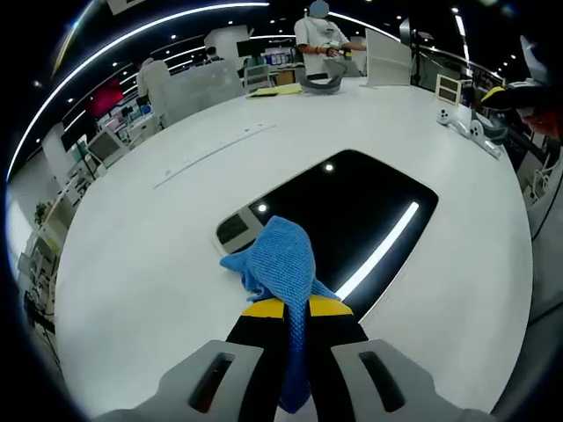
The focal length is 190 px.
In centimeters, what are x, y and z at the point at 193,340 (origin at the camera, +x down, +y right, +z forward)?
(10.4, -8.2, 11.2)

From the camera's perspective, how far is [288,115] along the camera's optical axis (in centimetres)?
43.3

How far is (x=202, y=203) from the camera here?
227 mm

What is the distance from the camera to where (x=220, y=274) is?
155 mm

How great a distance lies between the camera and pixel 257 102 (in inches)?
24.22

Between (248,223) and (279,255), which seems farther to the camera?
(248,223)

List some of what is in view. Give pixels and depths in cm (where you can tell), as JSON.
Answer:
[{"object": "blue cloth", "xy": [280, 261], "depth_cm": 11.7}, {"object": "mirror", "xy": [352, 212]}]

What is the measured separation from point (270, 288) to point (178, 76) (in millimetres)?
1047

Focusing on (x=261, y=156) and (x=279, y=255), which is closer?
(x=279, y=255)

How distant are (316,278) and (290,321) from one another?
59 mm

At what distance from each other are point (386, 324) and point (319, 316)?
7.3 cm

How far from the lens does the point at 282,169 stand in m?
0.255

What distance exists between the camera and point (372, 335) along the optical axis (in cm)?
10.5

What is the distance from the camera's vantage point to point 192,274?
156 mm

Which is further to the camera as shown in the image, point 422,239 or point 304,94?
point 304,94

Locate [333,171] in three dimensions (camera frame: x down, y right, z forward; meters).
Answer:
(-0.056, 0.054, 0.230)

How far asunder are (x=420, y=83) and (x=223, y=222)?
89.05 inches

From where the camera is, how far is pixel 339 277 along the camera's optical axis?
13.8 cm
